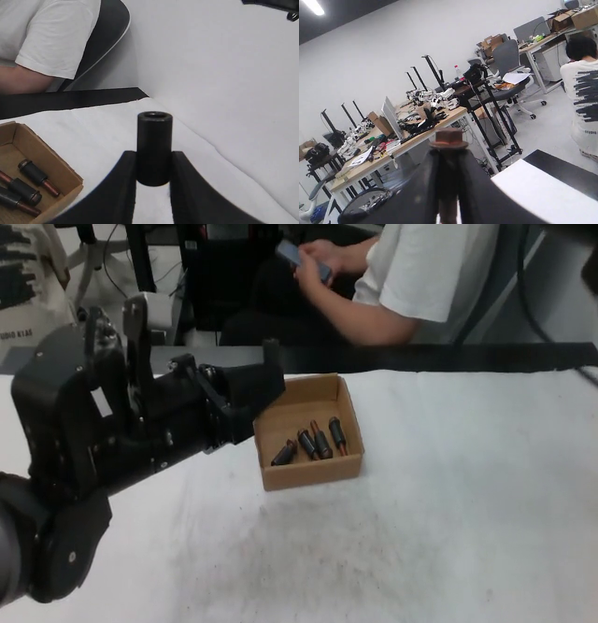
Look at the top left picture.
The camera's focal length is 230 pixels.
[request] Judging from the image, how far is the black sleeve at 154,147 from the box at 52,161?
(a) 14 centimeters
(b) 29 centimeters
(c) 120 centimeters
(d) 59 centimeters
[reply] (b) 29 centimeters
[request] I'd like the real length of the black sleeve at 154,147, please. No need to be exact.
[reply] 4 centimeters
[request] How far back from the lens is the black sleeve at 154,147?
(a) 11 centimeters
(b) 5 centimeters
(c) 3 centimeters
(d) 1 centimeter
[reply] (a) 11 centimeters
